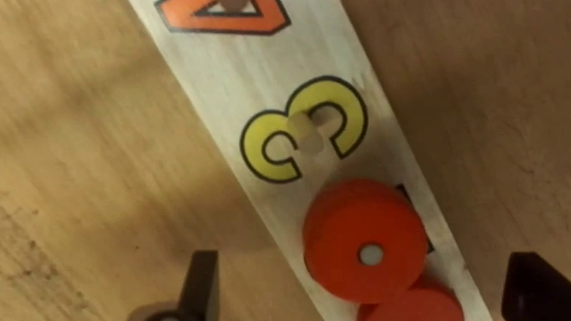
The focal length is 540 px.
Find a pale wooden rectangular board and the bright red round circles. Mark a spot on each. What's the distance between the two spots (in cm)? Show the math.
Pale wooden rectangular board: at (232, 69), depth ≈ 16.9 cm
Bright red round circles: at (337, 247), depth ≈ 15.6 cm
Offset in the image plane ≈ 6.3 cm
Depth offset = 16.9 - 15.6 = 1.3 cm
Total distance = sqrt(offset in the image plane^2 + depth offset^2) = sqrt(6.3^2 + 1.3^2) = 6.4 cm
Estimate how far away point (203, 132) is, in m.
0.18
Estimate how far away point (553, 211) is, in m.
0.19
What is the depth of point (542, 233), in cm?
19.4
